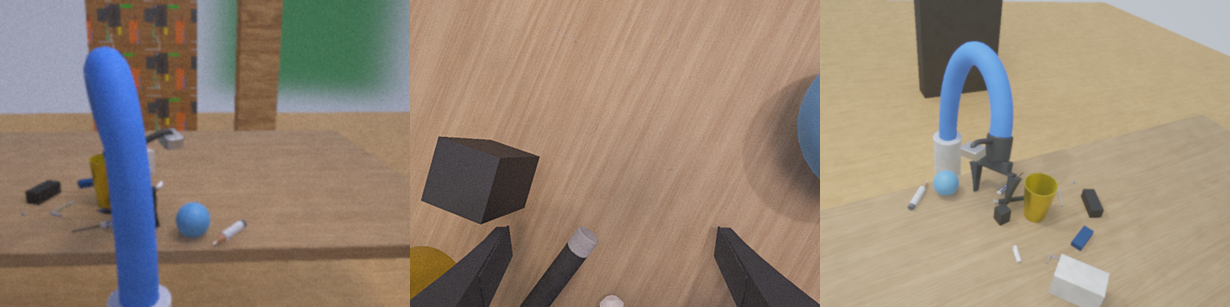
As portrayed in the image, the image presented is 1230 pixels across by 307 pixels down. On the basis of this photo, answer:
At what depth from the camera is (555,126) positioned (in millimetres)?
172

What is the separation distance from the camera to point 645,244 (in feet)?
0.535

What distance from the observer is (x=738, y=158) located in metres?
0.154

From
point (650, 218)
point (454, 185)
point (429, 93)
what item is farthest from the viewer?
point (429, 93)

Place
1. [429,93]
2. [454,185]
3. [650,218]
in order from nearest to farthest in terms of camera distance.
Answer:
1. [454,185]
2. [650,218]
3. [429,93]

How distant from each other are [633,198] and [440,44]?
0.144 meters

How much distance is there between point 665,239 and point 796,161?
0.242ft

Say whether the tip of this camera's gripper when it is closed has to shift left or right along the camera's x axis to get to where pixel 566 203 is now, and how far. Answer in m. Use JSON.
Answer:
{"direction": "left", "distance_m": 0.026}

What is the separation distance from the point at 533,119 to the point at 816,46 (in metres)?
0.146

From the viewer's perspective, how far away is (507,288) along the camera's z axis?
0.178 metres

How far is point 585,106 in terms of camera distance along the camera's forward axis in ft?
0.552

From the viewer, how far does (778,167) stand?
151 mm

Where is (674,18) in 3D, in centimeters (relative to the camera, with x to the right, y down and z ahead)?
(3.0, -6.9, 16.0)

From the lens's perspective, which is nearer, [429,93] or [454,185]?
[454,185]

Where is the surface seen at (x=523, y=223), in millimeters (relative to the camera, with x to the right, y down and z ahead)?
(-51, 39, 176)

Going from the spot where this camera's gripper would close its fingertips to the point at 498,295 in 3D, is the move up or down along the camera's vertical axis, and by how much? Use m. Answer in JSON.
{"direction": "down", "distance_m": 0.038}

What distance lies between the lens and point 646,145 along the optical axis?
163 mm

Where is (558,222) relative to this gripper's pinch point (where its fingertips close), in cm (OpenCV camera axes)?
(-3.1, -0.5, 1.9)

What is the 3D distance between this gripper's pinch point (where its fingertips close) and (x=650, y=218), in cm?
2.3

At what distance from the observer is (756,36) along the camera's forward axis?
15.2 cm

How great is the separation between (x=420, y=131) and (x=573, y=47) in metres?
0.105

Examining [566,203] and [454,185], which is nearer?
[454,185]

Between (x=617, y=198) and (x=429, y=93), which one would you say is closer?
(x=617, y=198)

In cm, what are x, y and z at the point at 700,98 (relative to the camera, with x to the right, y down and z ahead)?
(4.3, -2.8, 15.7)

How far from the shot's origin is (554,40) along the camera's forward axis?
0.562 feet
